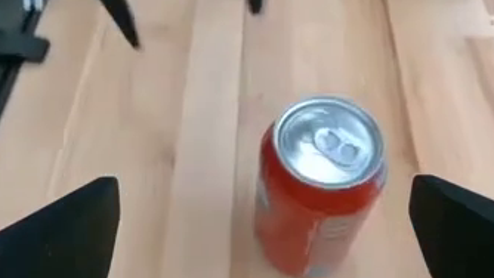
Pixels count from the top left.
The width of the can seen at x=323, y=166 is 2.4 in.
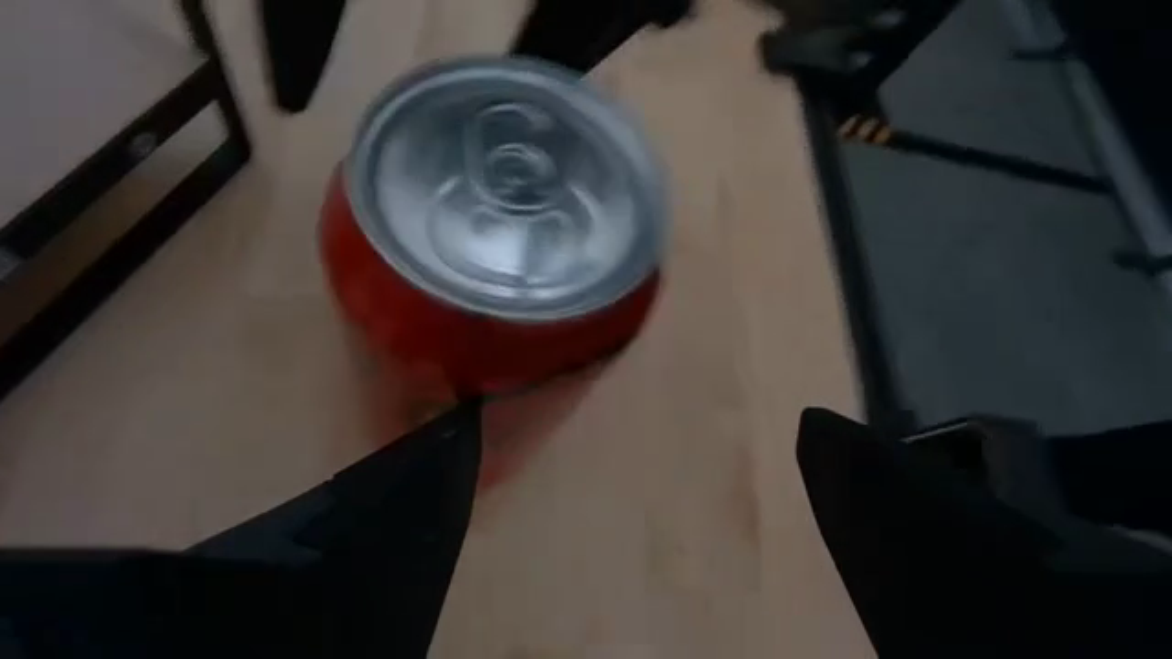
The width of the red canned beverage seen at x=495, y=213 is 2.5 in.
